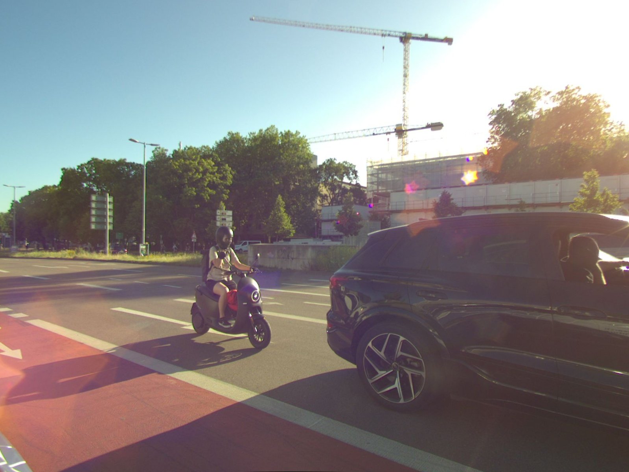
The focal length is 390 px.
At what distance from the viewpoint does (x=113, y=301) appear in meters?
9.65

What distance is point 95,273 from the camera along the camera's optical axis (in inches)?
738

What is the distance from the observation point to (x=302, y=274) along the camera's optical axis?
16.3 meters

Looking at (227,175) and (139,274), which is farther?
(227,175)

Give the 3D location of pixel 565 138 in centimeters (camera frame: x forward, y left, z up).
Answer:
(4894, -3023, 1149)

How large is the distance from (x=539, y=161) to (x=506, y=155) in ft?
14.1

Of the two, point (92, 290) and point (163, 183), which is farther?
point (163, 183)

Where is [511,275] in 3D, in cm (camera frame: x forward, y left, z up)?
(295, -144, -28)

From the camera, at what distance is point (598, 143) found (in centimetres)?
4701

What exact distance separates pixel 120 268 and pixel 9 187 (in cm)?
3669

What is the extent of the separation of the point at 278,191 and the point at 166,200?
2200 cm

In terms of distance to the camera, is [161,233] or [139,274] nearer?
[139,274]

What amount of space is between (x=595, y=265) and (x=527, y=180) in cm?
4725

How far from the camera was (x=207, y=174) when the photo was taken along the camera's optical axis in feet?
207

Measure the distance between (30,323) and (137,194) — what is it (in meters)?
72.2

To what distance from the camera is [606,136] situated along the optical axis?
47.2 meters

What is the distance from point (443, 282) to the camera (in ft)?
10.4

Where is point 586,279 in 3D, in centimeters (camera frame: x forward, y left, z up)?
(278, -186, -29)

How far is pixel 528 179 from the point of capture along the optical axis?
2163 inches

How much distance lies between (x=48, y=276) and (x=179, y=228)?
42.3 meters

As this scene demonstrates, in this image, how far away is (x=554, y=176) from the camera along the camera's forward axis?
161 feet

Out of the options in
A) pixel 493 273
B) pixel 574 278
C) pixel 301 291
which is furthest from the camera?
pixel 301 291

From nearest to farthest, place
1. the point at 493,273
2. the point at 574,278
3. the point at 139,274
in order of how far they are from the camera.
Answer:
1. the point at 574,278
2. the point at 493,273
3. the point at 139,274
